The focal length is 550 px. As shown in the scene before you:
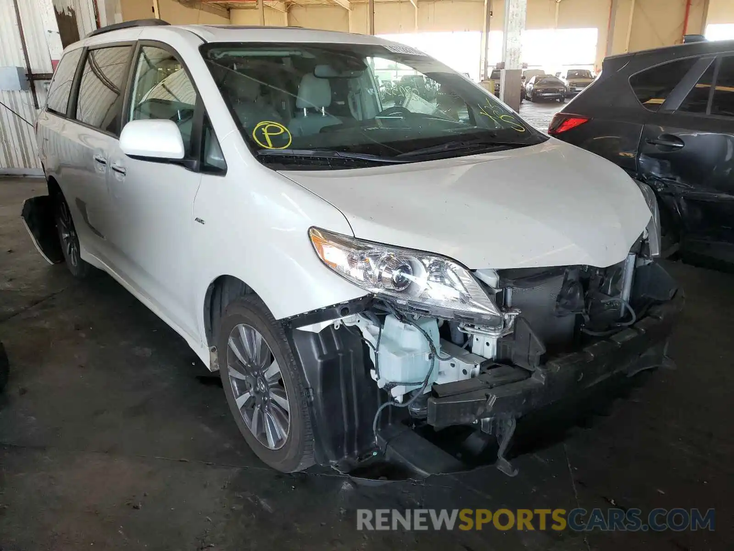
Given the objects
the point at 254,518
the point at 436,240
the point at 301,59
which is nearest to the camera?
the point at 436,240

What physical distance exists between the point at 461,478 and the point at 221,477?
0.93m

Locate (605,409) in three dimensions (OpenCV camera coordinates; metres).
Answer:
(0.96, 0.54, 2.22)

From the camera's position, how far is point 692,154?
141 inches

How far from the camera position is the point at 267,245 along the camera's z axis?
180 centimetres

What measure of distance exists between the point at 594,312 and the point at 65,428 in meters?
2.29

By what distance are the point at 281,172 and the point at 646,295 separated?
4.91ft

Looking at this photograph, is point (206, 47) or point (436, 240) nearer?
point (436, 240)

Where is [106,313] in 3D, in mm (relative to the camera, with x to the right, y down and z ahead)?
(-1716, 253, 3641)

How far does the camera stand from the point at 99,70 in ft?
10.4

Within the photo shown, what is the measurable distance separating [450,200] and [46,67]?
8270 mm

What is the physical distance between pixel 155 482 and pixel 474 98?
7.47 feet

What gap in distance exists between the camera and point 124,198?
2754mm

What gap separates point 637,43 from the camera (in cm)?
2383

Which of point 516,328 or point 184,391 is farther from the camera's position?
point 184,391

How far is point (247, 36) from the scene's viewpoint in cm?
240

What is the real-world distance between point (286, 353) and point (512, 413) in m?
0.74

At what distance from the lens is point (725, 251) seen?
12.4ft

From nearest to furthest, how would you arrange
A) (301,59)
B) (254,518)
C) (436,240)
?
(436,240), (254,518), (301,59)

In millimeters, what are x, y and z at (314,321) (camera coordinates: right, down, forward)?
(-162, 140, 1688)

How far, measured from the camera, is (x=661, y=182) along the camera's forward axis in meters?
3.75

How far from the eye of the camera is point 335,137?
217cm
